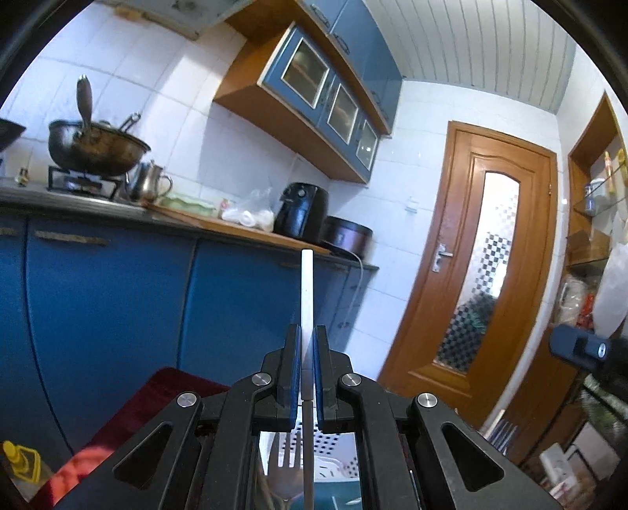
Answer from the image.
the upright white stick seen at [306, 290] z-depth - 0.13 meters.
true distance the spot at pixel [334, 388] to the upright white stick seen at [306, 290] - 0.07 meters.
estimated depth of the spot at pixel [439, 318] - 1.31 meters.
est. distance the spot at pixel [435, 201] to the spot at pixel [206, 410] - 1.61 meters.
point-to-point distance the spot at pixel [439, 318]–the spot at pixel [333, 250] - 0.78 meters.
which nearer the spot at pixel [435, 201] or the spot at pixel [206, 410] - The spot at pixel [206, 410].
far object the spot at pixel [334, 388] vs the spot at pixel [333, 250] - The spot at pixel [333, 250].
